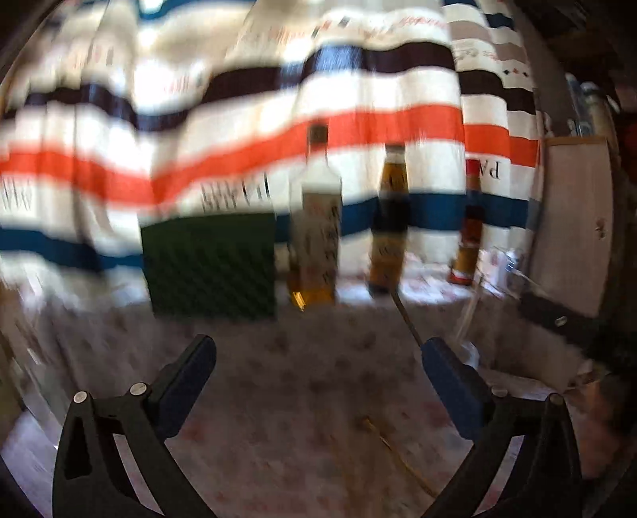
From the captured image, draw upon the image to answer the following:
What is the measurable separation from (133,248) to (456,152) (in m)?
0.51

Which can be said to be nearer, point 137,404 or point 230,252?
point 137,404

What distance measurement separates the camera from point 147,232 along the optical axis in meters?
0.24

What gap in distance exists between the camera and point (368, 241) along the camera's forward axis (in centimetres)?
39.7

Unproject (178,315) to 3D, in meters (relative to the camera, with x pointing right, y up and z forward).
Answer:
(-0.181, -0.064, 0.278)

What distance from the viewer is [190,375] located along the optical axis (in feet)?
0.25

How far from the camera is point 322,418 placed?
0.30 meters

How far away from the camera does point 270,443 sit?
252 mm

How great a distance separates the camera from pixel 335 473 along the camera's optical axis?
8.30 inches

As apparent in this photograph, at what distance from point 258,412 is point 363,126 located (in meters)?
0.46

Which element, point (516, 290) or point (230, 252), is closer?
point (230, 252)

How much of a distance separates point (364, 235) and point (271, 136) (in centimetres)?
22.0

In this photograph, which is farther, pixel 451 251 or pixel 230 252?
pixel 451 251

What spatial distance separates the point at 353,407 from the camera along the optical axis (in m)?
0.33

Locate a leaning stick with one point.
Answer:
(406, 315)

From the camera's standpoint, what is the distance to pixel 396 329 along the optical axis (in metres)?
0.36

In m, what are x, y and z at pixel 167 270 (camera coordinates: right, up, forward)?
(-0.181, -0.005, 0.259)

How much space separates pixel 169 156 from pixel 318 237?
0.841 ft
